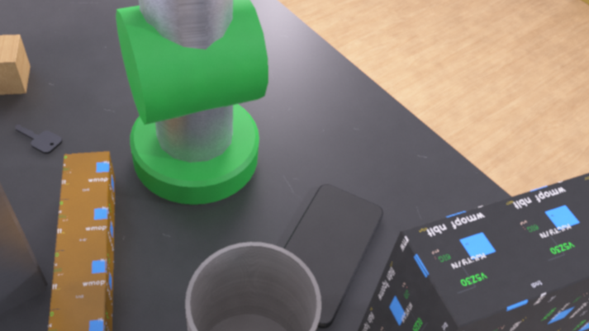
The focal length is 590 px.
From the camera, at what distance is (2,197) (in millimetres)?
393

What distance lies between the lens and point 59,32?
27.66 inches

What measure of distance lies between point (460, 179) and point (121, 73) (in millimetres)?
395

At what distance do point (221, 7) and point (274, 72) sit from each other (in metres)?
0.254

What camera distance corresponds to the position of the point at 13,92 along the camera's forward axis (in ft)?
2.064

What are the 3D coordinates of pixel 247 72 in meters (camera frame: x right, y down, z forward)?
(-0.038, -0.076, 0.475)

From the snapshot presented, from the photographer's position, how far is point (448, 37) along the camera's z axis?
2143 mm

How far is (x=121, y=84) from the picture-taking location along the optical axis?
0.656 meters

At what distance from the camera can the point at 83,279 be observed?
457mm

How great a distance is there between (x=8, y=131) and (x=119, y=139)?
111mm

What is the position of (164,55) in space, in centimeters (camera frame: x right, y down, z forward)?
(-9.9, -8.4, 44.6)

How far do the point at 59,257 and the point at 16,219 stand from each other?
0.199 feet

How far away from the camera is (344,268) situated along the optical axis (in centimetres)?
52.4

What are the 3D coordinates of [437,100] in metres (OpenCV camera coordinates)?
(0.468, -0.214, 1.919)

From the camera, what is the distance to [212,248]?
533mm

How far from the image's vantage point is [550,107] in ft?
6.400
